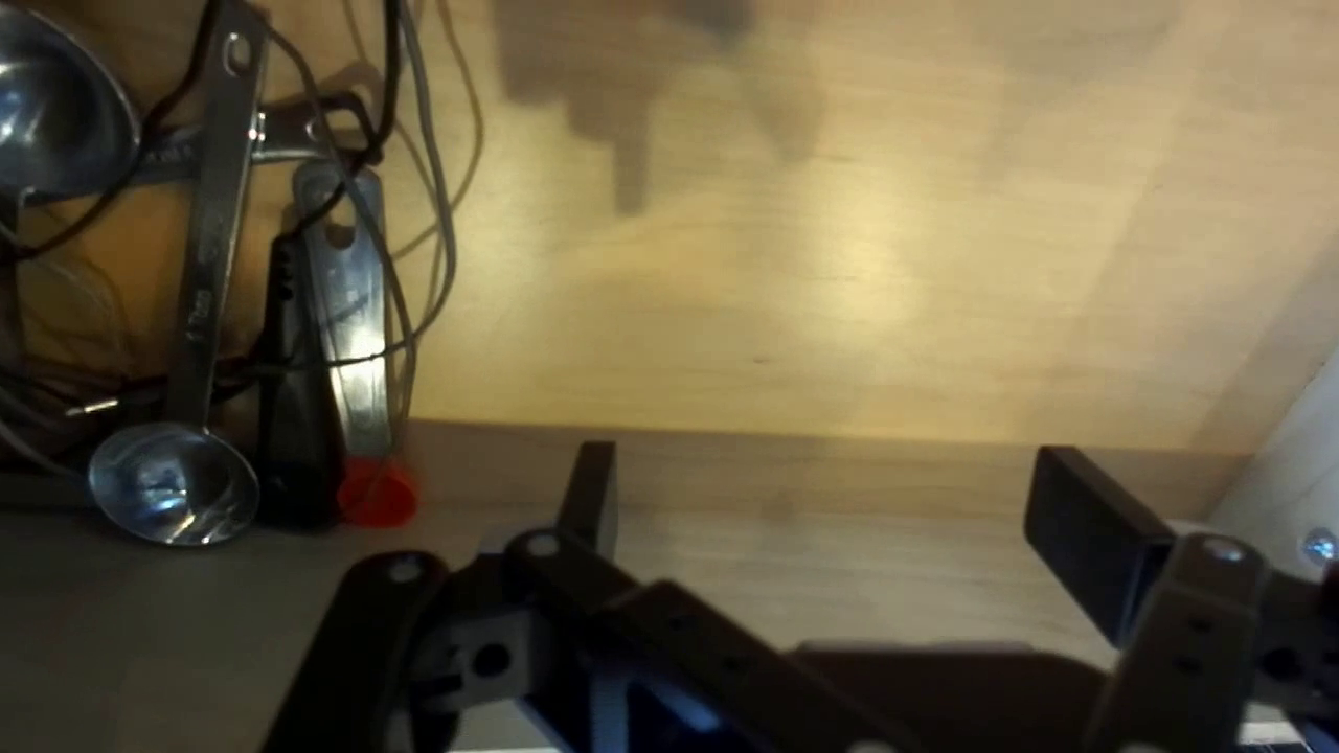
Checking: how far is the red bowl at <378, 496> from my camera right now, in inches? 9
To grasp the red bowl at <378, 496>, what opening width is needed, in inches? 1
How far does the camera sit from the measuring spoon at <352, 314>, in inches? 8
